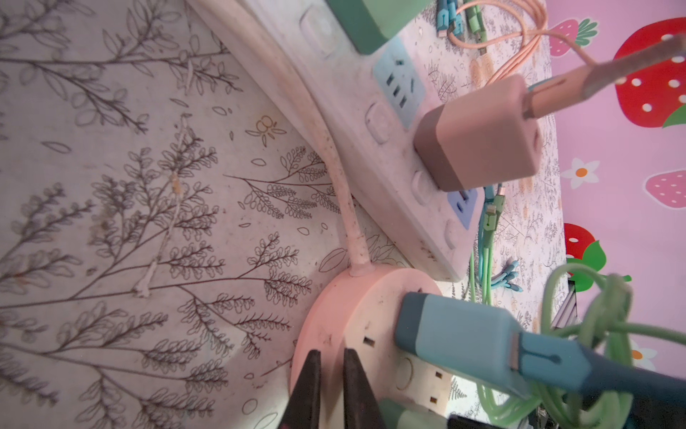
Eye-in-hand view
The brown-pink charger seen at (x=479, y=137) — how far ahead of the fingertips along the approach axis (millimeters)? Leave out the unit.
50

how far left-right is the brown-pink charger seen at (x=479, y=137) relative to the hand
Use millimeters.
right by 67

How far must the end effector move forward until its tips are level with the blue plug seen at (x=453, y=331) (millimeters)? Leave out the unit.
6

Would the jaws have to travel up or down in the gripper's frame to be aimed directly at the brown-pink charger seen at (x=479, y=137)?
up

